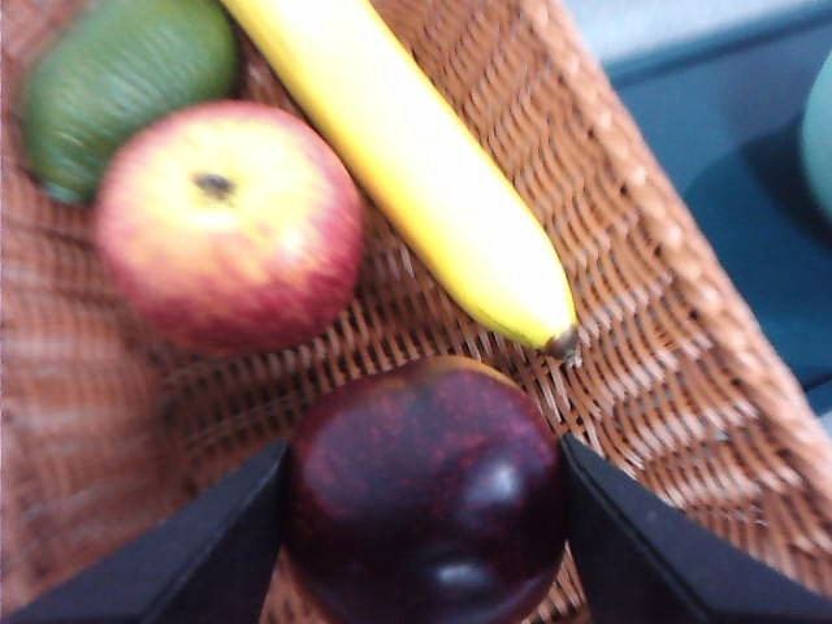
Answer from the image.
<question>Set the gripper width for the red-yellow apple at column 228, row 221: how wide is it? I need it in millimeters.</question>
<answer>Measured across, the red-yellow apple at column 228, row 221 comes to 66 millimeters.</answer>
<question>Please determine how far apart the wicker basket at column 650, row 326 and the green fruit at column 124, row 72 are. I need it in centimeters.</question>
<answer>The actual distance between the wicker basket at column 650, row 326 and the green fruit at column 124, row 72 is close to 17.2 centimeters.</answer>
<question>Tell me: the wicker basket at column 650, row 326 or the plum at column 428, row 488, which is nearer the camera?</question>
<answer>Checking the wicker basket at column 650, row 326 against the plum at column 428, row 488, the one with less depth is the plum.</answer>
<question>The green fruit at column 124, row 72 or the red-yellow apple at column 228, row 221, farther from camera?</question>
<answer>Looking at the green fruit at column 124, row 72 and the red-yellow apple at column 228, row 221, the one further back is the green fruit.</answer>
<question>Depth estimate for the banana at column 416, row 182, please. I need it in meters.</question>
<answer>Measured from the camera, the banana at column 416, row 182 is 0.182 meters away.</answer>
